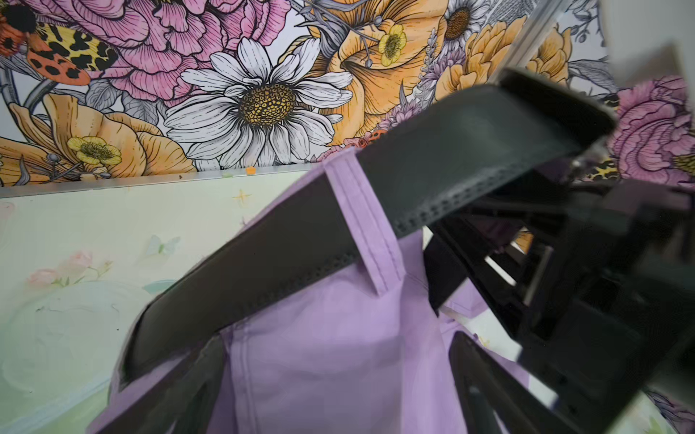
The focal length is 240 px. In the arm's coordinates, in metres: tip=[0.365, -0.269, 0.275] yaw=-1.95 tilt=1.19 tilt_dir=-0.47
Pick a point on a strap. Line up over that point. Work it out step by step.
Strap: pixel (358, 202)
Where the gripper would land: (288, 405)
Offset right in the picture ≈ -0.006 m (as if seen from straight overhead; perspective puts the point's pixel right of the landing spot)
Offset up in the picture ≈ 0.030 m
Picture right, in the arm's axes = (cos(yaw), sin(yaw)) = (cos(-1.95), sin(-1.95)) = (-0.370, -0.929)
Picture up, in the arm's axes = (-sin(yaw), cos(yaw)) = (0.929, -0.370)
Move = offset right × picture right + offset up × picture up = -0.006 × (-0.370, -0.929) + 0.030 × (0.929, -0.370) = (0.030, -0.006) m
Target = tip + move = (0.365, -0.269) + (0.030, -0.006) = (0.395, -0.275) m
Distance to move = √(0.030² + (-0.006)²) = 0.031 m
Lined up to begin with (within 0.02 m)? 0.031 ≥ 0.02, so no
